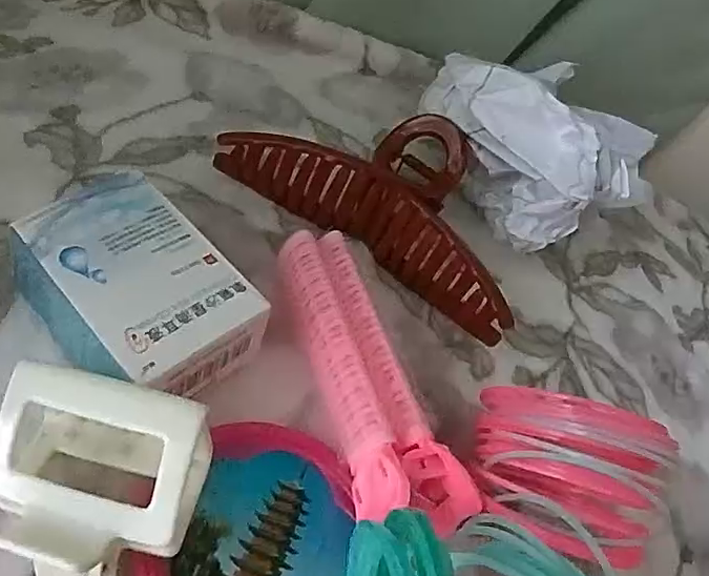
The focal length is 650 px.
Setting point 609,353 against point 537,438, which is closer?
point 537,438

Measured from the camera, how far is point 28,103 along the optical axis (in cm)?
24.0

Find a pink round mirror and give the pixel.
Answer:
(249,568)

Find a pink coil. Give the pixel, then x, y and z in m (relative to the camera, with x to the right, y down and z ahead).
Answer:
[575, 473], at (0.056, 0.046, 0.153)

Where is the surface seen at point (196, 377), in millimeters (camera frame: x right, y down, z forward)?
(-43, 23, 173)

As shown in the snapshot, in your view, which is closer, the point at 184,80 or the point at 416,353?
the point at 416,353

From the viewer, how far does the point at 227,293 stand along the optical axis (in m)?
0.178

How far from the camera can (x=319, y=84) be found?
0.315m

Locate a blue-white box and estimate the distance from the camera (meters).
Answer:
(133, 284), 0.170 meters

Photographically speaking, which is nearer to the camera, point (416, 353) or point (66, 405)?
point (66, 405)

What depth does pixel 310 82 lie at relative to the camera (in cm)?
31.3

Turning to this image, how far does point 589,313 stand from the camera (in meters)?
0.282

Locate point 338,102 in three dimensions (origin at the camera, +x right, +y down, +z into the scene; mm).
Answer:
(-9, -92, 310)

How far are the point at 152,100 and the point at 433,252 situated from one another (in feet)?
0.454

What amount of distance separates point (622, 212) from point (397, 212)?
19.0 centimetres

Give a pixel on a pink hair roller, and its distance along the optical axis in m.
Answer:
(354, 368), 0.190 m

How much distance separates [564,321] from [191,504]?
0.186m

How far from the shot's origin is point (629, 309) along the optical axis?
0.300 meters

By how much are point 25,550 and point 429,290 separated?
16.4 centimetres

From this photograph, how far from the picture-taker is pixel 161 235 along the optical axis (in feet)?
0.604

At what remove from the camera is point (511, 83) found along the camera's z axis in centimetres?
24.1
